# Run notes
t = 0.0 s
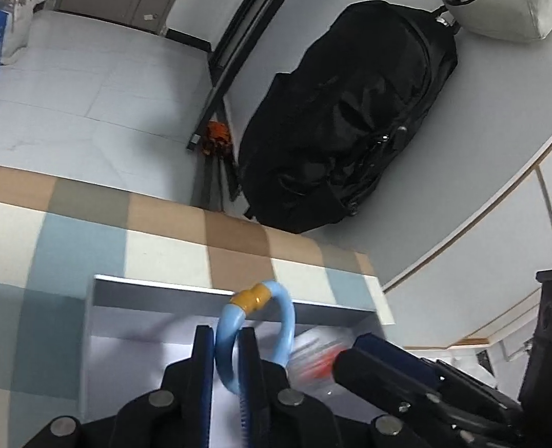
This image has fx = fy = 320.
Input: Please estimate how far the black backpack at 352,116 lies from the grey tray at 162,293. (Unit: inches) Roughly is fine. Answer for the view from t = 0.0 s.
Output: 14 inches
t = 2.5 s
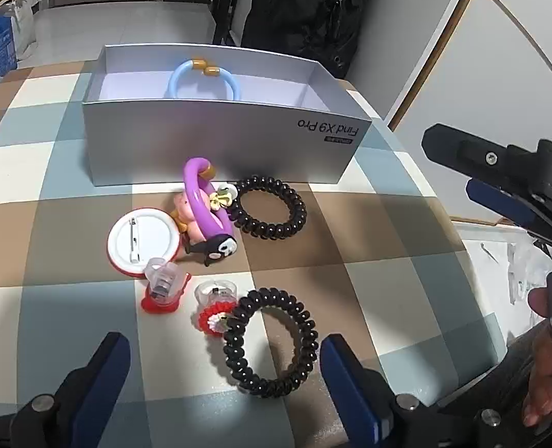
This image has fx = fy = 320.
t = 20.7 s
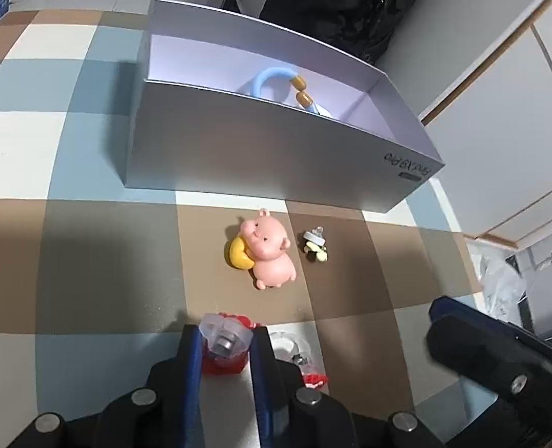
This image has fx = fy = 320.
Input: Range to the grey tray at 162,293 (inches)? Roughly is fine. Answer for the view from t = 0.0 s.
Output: 5 inches
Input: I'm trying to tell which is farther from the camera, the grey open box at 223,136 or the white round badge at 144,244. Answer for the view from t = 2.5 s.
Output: the grey open box
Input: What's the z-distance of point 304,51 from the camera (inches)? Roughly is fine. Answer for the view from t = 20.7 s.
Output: 8 inches
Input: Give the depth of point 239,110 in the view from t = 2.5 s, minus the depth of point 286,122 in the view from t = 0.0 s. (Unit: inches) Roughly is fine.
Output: -13 inches
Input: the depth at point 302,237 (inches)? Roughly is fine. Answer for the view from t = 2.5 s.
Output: 8 inches
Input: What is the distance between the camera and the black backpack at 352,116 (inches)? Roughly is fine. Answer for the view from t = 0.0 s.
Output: 16 inches
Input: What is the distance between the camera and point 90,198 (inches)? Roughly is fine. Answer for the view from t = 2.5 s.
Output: 7 inches
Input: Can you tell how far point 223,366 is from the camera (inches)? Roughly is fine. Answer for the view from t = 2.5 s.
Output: 5 inches
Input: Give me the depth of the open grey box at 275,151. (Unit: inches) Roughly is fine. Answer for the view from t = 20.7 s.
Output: 6 inches
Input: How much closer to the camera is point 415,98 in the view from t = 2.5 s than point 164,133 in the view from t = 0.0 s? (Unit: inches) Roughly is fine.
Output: 25 inches
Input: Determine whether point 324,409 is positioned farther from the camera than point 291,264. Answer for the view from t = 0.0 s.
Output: nope
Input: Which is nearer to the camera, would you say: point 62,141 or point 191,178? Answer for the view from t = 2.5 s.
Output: point 191,178
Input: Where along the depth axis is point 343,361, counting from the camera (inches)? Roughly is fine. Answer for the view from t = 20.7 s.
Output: 6 inches
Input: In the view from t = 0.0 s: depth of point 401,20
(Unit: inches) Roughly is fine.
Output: 14 inches
